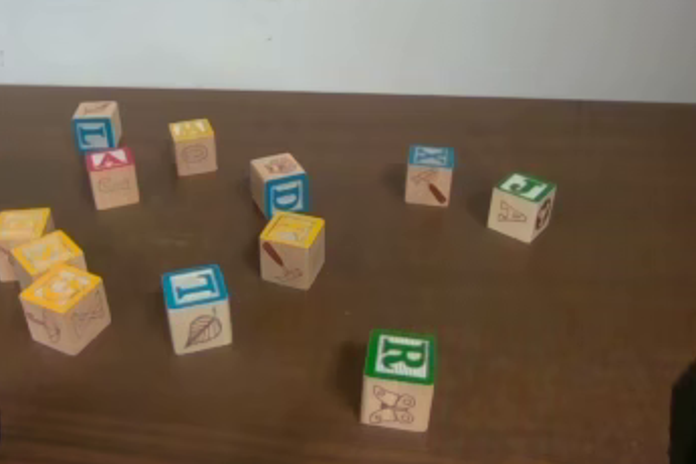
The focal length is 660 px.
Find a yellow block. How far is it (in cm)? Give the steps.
Pixel: (293, 228)
Edge pixels: (268, 225), (320, 233)
Size in the image = √((320 − 268)² + (233 − 225)²) = 53 px
Actual size ≈ 3.1 cm
Distance from the camera = focal length × actual size ÷ size in the image = 660 × 3.1 ÷ 53 = 38.6 cm
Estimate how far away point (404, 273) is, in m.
0.40
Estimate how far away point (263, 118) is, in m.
0.59
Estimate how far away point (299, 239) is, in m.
0.37
